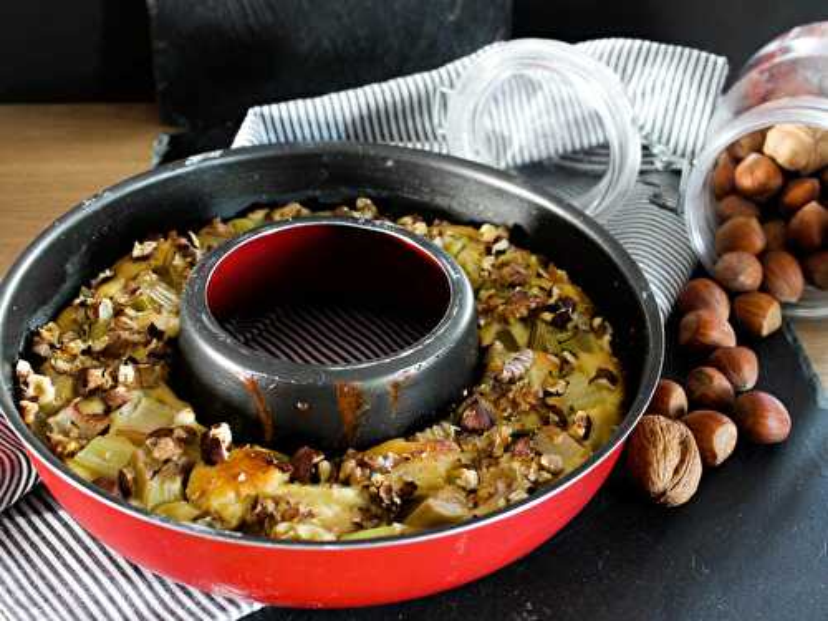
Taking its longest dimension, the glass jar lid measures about 95 millimetres.
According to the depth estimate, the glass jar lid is 890 millimetres from the camera.
